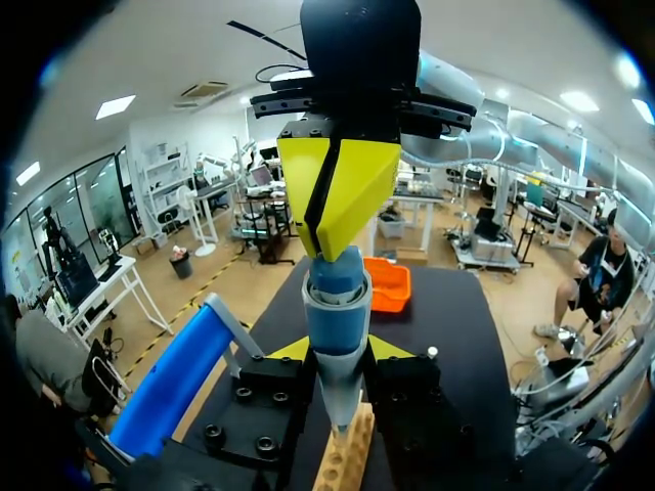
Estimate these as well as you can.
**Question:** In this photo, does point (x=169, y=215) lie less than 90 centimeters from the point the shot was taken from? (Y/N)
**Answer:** N.

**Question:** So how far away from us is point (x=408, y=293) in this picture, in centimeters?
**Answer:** 55.9 centimeters or so.

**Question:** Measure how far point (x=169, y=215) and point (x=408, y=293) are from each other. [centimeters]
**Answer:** Approximately 291.6 centimeters.

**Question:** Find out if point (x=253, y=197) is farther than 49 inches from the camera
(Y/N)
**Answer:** Y.

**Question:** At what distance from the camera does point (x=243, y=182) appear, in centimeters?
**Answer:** Depth: 259.5 centimeters.

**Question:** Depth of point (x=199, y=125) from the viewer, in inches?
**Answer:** 141.8 inches or so.

